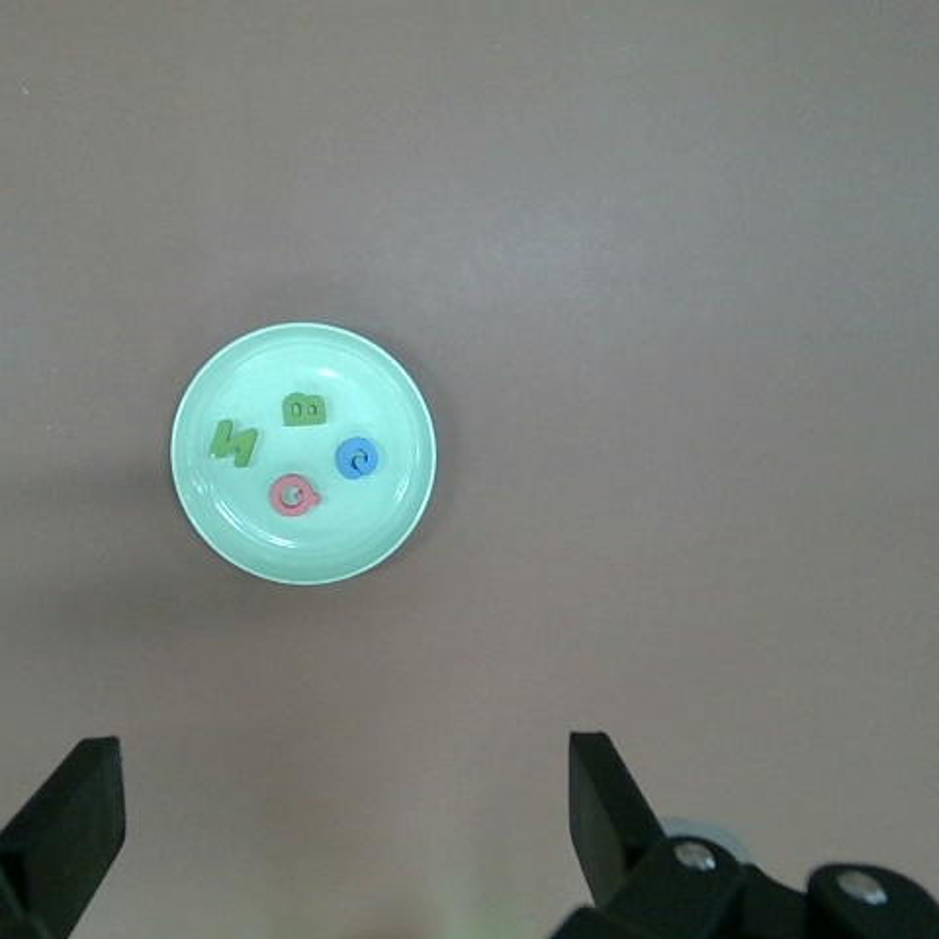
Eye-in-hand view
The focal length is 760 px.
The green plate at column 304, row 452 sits 436 mm from the gripper's fingertips.
